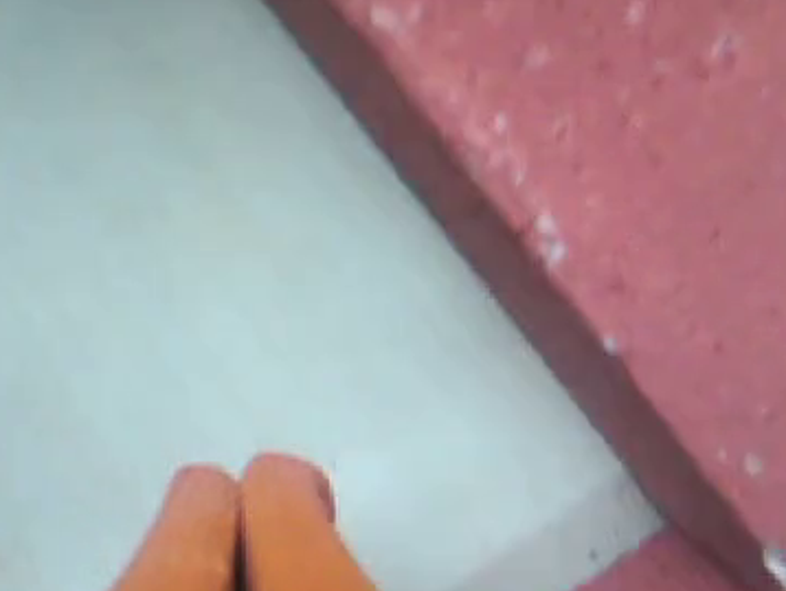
If the end effector should aim straight at the large brick at (635,16), what in-plane move is needed (inches)? Use signs: + is right and up.

1.7, 2.2

By how much should the gripper move forward to bring its tips level with the large brick at (635,16) (inches)?

0.8

